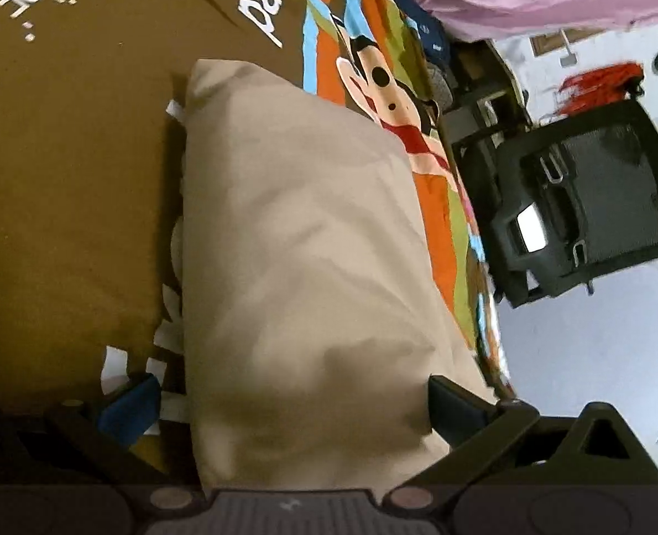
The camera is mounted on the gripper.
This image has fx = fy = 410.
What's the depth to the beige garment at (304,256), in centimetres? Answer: Estimated at 15.2 centimeters.
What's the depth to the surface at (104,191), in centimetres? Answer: Estimated at 15.0 centimeters.
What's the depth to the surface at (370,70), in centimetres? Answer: Estimated at 69.5 centimeters.
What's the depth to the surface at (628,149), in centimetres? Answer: Estimated at 83.1 centimeters.
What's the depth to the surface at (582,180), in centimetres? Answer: Estimated at 92.3 centimeters.
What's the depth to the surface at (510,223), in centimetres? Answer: Estimated at 98.8 centimeters.
